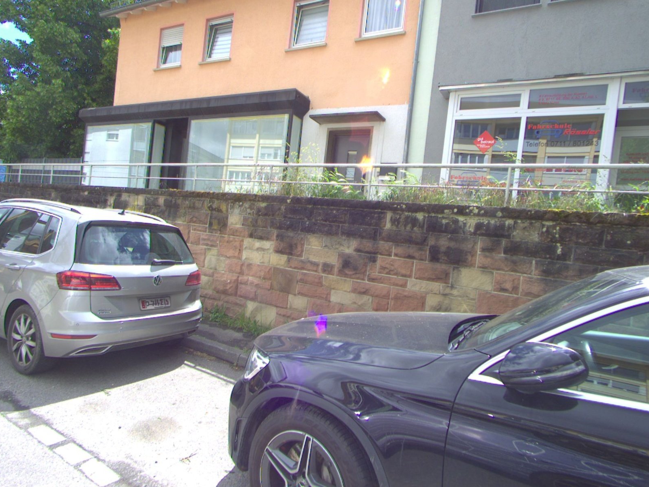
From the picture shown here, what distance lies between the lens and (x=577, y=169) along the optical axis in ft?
12.6

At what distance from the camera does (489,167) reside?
13.7 ft

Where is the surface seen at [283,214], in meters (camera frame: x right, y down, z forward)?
(-0.54, -0.37, 5.37)

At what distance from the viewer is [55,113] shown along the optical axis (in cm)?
1418

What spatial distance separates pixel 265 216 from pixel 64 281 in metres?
2.57

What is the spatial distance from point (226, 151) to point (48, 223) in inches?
280

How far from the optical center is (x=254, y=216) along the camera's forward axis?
18.5ft

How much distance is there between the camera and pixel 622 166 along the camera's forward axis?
3604 millimetres

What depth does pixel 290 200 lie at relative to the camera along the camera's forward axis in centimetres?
532

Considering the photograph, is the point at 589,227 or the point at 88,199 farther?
the point at 88,199

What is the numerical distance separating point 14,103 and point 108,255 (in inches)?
563

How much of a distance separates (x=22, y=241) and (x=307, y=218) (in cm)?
302

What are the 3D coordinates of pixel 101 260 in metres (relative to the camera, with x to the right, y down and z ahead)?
(-2.02, 0.15, 3.64)

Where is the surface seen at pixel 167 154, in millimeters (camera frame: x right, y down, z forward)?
(-4795, -2629, 12365)

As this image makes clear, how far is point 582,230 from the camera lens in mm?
3615

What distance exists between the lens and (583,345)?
262 cm

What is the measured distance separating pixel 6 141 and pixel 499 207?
58.8ft

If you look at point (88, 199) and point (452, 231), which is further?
point (88, 199)

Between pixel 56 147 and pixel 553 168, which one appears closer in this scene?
pixel 553 168

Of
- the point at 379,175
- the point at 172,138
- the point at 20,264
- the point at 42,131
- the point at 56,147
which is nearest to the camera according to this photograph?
the point at 20,264

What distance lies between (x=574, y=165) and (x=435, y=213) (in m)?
1.35

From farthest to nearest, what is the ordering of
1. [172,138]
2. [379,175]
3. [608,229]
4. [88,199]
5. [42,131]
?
1. [42,131]
2. [172,138]
3. [379,175]
4. [88,199]
5. [608,229]

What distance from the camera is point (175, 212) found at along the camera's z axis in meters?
6.52
